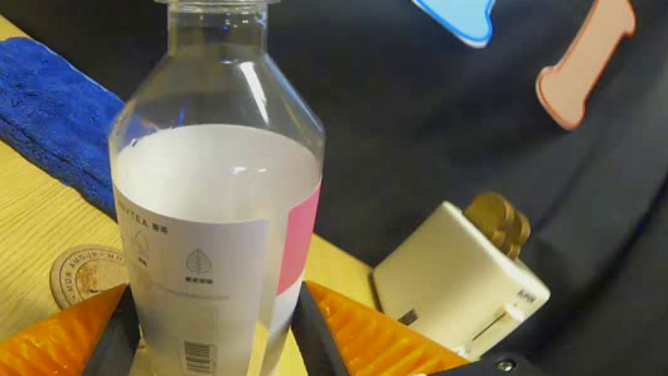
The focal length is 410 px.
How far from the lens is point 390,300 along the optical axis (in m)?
0.492

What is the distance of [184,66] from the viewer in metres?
0.086

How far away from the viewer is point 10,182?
235mm

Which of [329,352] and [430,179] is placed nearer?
[329,352]

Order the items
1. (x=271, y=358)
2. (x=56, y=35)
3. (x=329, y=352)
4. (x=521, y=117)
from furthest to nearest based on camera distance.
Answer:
1. (x=521, y=117)
2. (x=56, y=35)
3. (x=271, y=358)
4. (x=329, y=352)

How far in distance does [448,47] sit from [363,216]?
30.3 cm

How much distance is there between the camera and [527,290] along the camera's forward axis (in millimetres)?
369

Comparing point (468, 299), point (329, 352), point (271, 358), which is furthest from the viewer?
point (468, 299)

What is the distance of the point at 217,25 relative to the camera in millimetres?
82

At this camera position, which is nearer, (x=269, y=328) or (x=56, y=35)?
(x=269, y=328)

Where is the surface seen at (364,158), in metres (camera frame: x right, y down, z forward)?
(0.045, -0.046, 0.580)

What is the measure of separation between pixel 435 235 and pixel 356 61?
11.03 inches

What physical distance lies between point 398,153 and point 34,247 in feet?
1.583

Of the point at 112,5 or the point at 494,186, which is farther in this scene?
the point at 494,186

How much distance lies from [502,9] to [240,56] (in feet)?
1.960

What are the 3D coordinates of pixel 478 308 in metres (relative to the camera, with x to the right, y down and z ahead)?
(0.152, 0.139, 0.379)

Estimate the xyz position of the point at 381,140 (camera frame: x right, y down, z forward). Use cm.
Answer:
(6.9, -7.3, 57.4)

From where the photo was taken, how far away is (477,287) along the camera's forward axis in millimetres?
387

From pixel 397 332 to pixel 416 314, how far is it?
340 millimetres

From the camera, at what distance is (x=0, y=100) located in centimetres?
26.2

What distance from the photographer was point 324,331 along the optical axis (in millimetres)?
116

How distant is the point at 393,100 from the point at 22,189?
0.472 m

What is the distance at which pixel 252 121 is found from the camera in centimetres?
8.8
